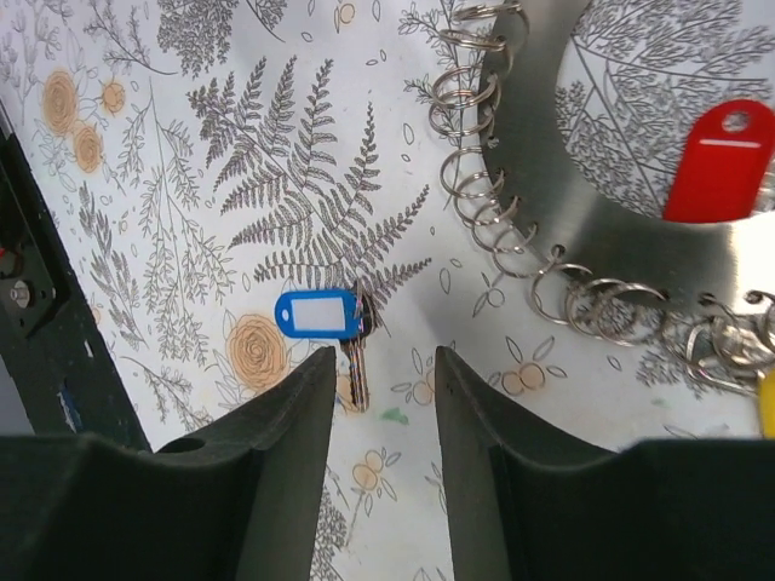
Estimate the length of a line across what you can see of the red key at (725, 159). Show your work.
True span ≈ 3.6 cm
Edges: (704, 223), (746, 99)
Apparent span = √((746 − 704)² + (223 − 99)²) = 131 px
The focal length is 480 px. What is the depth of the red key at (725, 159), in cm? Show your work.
Distance from the camera = focal length × true span / apparent span = 480 × 3.6 / 131 = 13.2 cm
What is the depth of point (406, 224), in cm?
19.2
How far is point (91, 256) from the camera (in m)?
0.30
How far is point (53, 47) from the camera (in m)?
0.29
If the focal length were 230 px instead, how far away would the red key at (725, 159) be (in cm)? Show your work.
Distance from the camera = focal length × true span / apparent span = 230 × 3.6 / 131 = 6.3 cm
